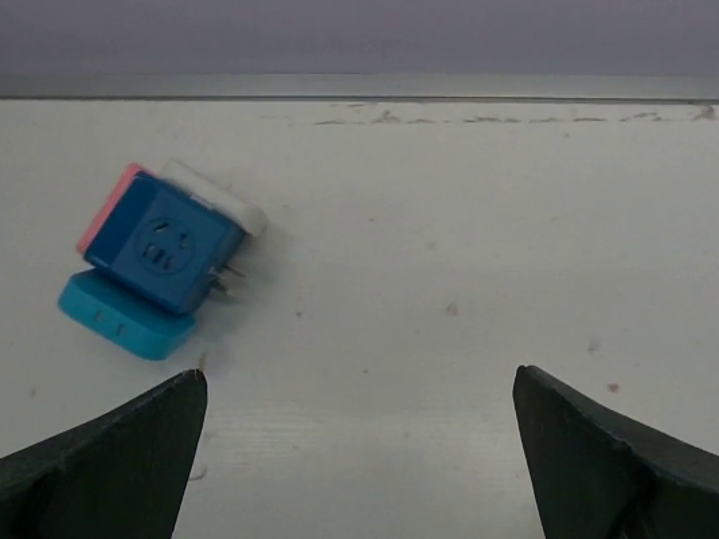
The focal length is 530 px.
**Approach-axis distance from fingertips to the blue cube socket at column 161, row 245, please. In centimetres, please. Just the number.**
12.8

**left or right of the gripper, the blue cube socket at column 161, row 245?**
left

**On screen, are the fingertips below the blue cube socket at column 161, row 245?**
yes

